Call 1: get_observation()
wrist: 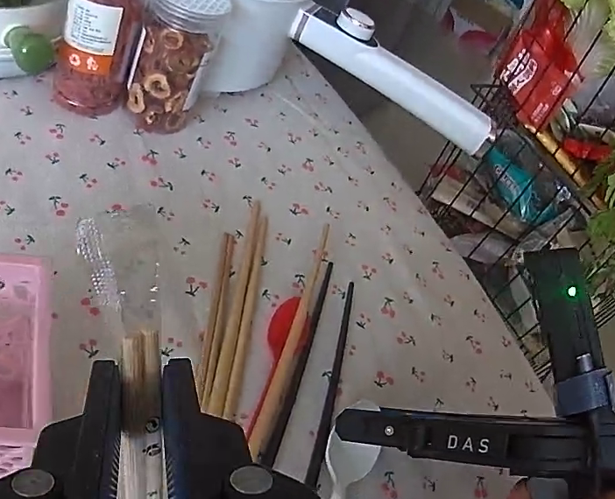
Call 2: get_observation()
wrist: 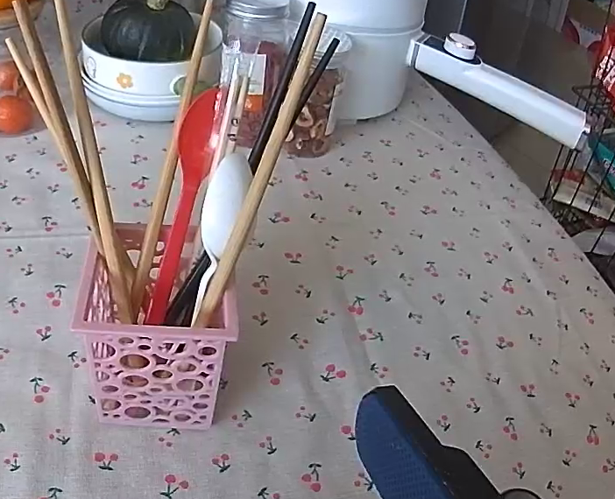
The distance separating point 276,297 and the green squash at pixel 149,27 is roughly 30.1 cm.
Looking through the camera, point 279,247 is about 44.3 cm away.
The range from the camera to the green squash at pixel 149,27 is 48.9 cm.
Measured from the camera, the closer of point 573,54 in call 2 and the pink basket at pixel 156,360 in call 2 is the pink basket at pixel 156,360 in call 2.
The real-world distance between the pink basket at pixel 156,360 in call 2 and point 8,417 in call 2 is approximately 11.8 cm.
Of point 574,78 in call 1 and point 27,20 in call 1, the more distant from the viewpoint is point 574,78 in call 1.
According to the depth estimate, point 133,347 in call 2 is 24.5 cm from the camera.
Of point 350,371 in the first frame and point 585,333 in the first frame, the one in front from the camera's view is point 585,333 in the first frame.
